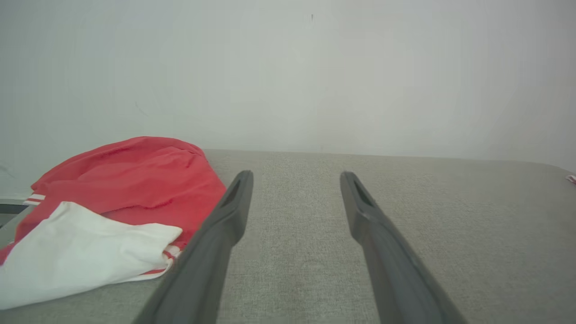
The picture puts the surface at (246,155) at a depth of 0.40 m.
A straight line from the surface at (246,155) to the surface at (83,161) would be 0.24 m long.
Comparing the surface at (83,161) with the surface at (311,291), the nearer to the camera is the surface at (311,291).
